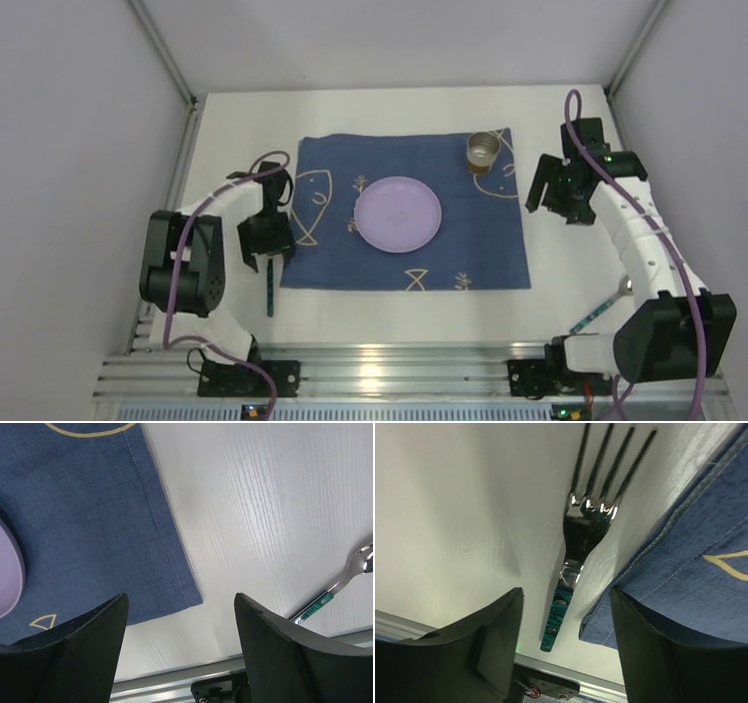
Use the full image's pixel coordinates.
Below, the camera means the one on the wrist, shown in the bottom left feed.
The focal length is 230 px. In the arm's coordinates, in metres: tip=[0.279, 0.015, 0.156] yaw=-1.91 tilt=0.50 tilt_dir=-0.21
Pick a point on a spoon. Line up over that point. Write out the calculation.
Spoon: at (335, 586)
Spot straight below the gripper: (190, 538)
Offset right in the picture ≈ 0.188 m
Offset up in the picture ≈ -0.058 m
Picture right, in the arm's axes = (cos(yaw), sin(yaw)) = (cos(-1.91), sin(-1.91)) = (-0.333, -0.943)
Picture up, in the arm's axes = (-sin(yaw), cos(yaw)) = (0.943, -0.333)
Move = offset right × picture right + offset up × picture up = 0.188 × (-0.333, -0.943) + (-0.058) × (0.943, -0.333) = (-0.117, -0.158) m
Goal = tip + move = (0.279, 0.015) + (-0.117, -0.158) = (0.162, -0.143) m
Length of the move = √((-0.117)² + (-0.158)²) = 0.197 m
Already lined up (within 0.02 m)? 0.197 ≥ 0.02, so no
